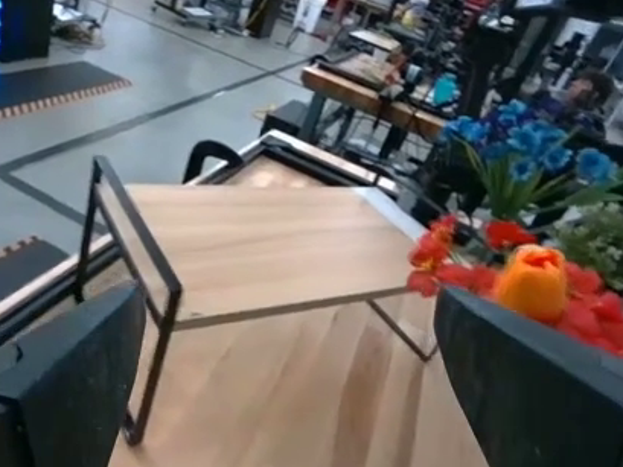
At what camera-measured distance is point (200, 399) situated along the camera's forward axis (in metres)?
0.495

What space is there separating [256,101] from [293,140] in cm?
319.8

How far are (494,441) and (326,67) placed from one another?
2.236 metres

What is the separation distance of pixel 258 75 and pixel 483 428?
5109 mm

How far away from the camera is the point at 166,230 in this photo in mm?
453

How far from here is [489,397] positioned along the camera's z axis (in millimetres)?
92

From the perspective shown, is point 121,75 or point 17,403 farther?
point 121,75

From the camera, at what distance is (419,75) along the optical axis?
7.785 feet

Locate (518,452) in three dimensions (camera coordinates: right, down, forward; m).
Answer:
(0.033, 0.035, 0.085)

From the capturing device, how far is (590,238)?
0.867m

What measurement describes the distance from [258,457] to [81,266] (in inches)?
10.76

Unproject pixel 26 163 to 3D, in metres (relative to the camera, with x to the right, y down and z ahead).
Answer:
(-1.417, -0.349, 2.289)

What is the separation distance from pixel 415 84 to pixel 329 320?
1.826 meters

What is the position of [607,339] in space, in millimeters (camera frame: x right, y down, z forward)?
(157, 57, 284)

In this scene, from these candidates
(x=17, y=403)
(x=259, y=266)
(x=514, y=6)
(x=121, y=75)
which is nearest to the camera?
(x=17, y=403)

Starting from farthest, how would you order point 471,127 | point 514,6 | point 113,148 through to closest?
point 113,148
point 514,6
point 471,127

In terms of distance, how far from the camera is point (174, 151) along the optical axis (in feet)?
9.719

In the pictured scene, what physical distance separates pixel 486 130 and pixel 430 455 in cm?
44.8

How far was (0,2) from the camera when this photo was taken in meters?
2.954

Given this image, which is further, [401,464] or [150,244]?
[401,464]

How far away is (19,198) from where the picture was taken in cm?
205.0

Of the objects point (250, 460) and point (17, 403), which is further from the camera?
point (250, 460)

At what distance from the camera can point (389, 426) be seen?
563 mm
